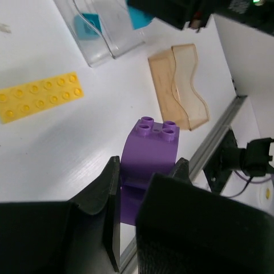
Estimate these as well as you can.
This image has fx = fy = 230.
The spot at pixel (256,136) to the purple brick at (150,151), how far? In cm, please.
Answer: roughly 80.9 cm
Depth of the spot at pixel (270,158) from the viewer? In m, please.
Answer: That's 0.494 m.
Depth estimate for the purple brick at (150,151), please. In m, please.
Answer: The depth is 0.133 m.
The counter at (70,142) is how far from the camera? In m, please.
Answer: Somewhere near 0.330 m.
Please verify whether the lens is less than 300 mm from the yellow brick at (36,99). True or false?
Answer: true
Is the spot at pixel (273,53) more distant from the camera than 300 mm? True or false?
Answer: true
